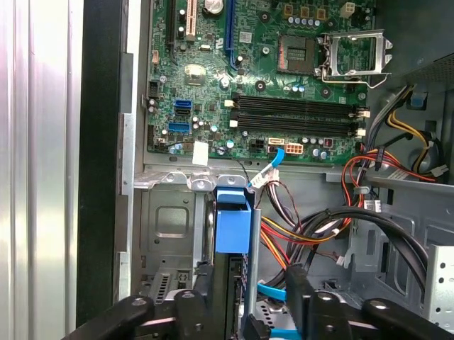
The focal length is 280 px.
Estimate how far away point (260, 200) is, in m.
0.319
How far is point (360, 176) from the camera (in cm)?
31.1
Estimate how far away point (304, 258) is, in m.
0.336
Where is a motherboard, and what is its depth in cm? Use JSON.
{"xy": [237, 86], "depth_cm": 30.5}
